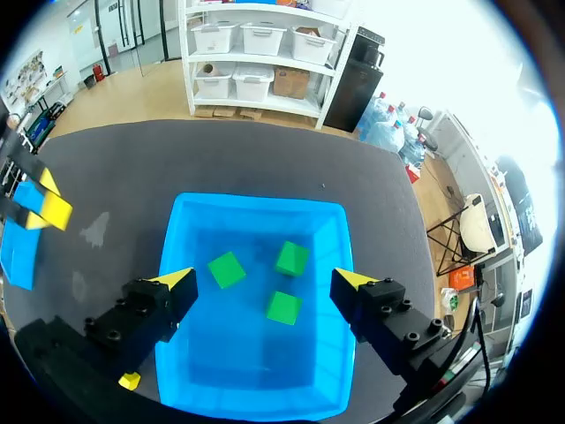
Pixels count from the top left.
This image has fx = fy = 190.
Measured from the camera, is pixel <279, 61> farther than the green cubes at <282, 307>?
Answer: Yes.
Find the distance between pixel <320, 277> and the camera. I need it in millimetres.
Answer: 197 millimetres.
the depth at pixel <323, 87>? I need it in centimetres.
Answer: 133.8 centimetres.
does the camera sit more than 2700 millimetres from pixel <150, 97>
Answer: No.
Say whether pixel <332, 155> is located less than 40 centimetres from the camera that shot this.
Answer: Yes.
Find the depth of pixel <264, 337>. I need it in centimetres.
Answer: 17.0 centimetres.
